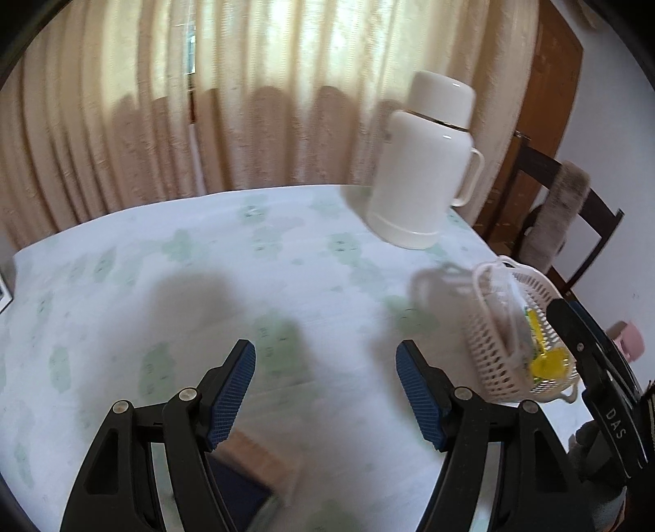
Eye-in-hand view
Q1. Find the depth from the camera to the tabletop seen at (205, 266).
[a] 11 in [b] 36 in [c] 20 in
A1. [a]

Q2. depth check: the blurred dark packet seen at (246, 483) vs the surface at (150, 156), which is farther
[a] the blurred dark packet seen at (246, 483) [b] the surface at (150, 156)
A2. [b]

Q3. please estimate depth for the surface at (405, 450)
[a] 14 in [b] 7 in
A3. [b]

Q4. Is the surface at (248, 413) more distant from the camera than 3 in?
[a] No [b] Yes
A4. [b]

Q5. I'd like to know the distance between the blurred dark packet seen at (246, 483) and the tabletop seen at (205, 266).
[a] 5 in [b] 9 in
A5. [b]

